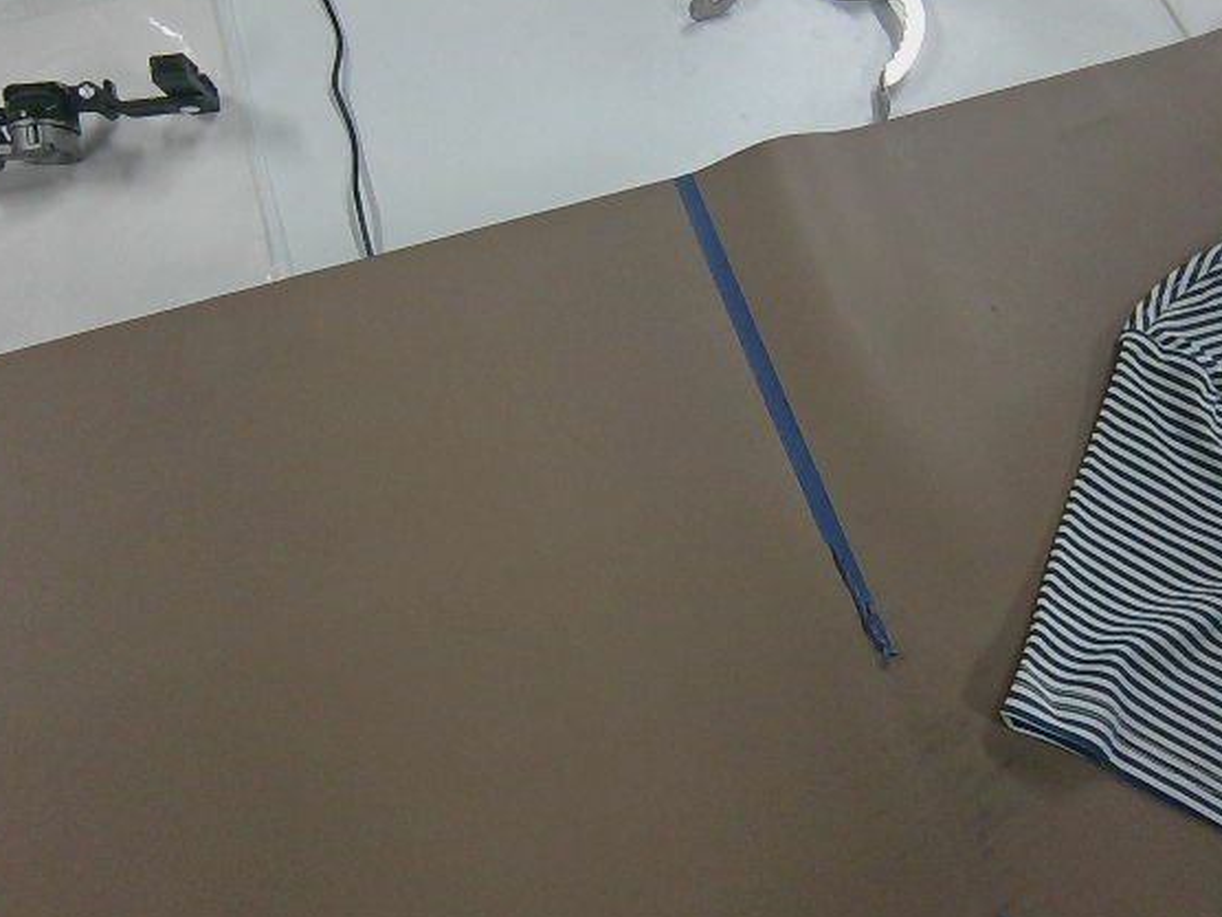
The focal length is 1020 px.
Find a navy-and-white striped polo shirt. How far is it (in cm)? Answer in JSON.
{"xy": [1183, 649], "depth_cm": 44.2}
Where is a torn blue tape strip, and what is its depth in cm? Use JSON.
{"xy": [695, 205], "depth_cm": 51.0}
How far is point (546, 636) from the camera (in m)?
0.43
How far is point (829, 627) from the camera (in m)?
0.44
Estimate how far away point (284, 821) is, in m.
0.40
